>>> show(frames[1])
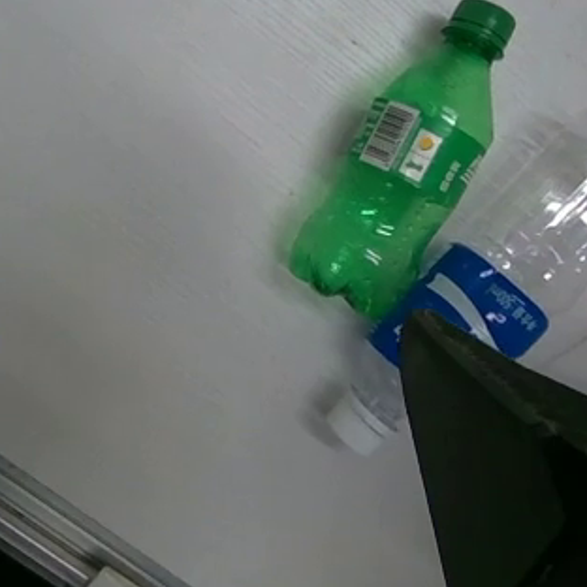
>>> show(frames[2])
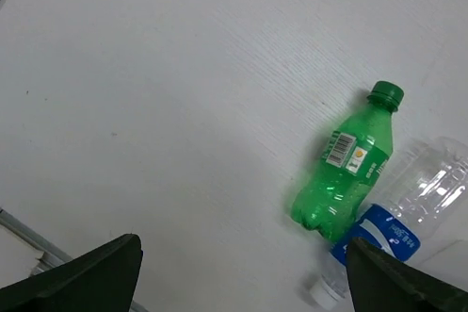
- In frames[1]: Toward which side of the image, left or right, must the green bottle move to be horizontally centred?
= left
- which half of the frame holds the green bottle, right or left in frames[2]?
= right
